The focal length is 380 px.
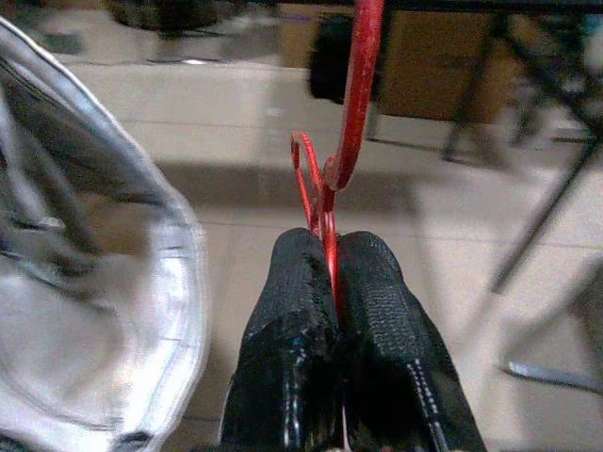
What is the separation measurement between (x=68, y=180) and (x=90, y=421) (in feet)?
0.642

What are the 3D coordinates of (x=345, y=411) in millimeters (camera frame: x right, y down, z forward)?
(8, 32, 64)

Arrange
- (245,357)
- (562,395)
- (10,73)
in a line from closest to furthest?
(245,357) → (10,73) → (562,395)

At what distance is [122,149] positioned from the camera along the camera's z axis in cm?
28.8

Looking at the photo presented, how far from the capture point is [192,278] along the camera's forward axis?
33.7 cm

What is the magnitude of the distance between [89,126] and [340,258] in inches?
10.38

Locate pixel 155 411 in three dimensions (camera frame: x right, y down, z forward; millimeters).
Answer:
(-125, 162, 321)

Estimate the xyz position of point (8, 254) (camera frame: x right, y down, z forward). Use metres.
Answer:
(-0.206, 0.021, 0.262)

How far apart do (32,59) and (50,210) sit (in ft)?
0.353

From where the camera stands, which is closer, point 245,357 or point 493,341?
point 245,357

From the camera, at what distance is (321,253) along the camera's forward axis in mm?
77

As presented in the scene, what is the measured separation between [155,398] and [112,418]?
0.036 meters

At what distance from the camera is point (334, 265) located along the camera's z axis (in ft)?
0.252

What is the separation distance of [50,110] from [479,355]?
96.4 cm

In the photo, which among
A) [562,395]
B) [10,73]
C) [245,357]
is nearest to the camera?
[245,357]

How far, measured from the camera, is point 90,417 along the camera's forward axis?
1.001 ft

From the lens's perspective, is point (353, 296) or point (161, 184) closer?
point (353, 296)

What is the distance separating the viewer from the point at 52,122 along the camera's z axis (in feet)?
0.853

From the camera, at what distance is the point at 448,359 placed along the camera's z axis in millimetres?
63

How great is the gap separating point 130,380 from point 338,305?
0.325 meters

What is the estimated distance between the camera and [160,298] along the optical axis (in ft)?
1.093

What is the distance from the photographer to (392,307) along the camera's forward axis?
6.4 centimetres
